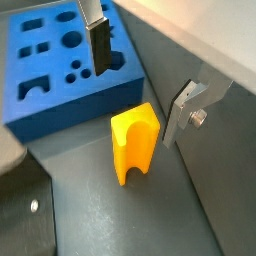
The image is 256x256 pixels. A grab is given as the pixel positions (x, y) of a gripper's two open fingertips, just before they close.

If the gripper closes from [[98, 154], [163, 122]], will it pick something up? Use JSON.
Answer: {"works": true}

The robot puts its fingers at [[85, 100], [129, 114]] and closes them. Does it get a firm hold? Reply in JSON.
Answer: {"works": false, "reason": "misses"}

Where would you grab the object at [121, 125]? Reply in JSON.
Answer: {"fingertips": [[108, 133], [160, 149]]}

